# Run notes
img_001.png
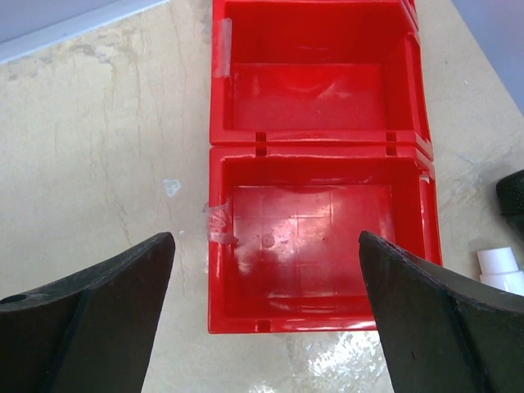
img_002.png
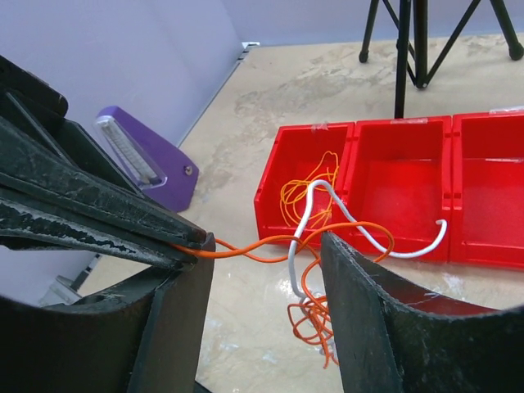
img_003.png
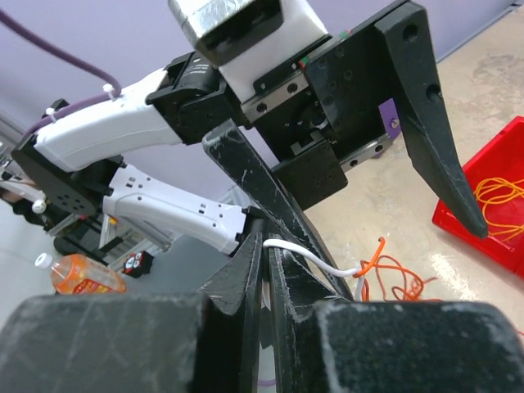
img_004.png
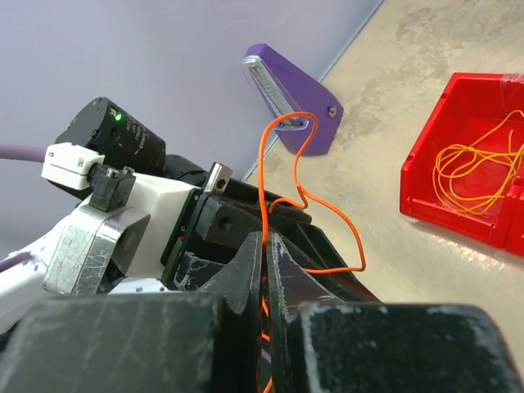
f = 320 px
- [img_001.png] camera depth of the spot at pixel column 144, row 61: 310 millimeters
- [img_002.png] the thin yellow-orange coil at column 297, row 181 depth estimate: 503 millimeters
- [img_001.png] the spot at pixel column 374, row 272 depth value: 130 millimeters
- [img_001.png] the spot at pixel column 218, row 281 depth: 200 millimeters
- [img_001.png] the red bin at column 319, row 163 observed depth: 228 millimeters
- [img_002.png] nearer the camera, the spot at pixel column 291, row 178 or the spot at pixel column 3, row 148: The spot at pixel column 3, row 148
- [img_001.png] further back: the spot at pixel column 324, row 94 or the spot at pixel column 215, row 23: The spot at pixel column 324, row 94
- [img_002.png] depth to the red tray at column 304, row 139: 504 millimeters
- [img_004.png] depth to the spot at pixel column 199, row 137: 652 millimeters
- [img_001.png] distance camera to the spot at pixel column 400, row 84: 280 millimeters
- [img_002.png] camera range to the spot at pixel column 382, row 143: 465 millimeters
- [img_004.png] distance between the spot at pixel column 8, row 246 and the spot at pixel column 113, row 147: 528 millimeters
